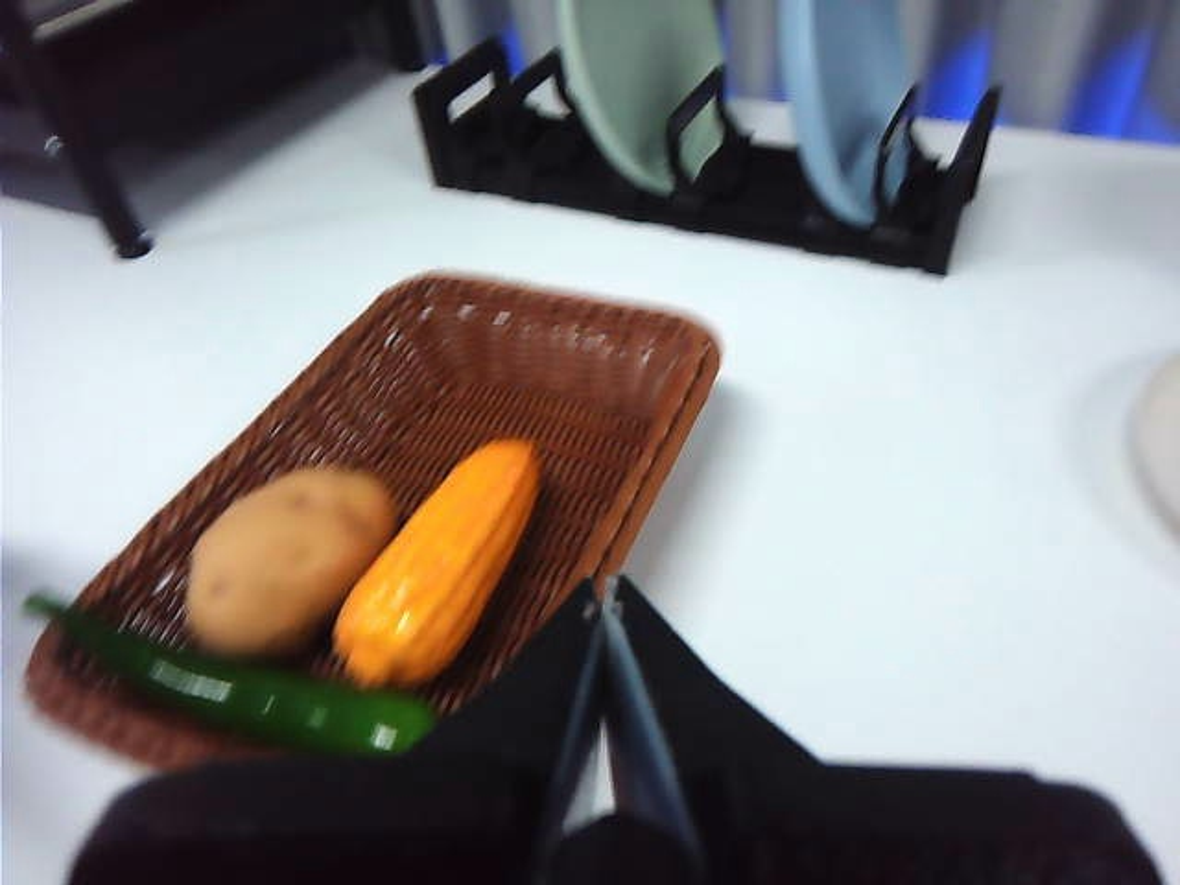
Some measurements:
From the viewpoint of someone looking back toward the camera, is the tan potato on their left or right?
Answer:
right
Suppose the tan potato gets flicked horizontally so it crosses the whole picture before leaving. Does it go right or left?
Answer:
right
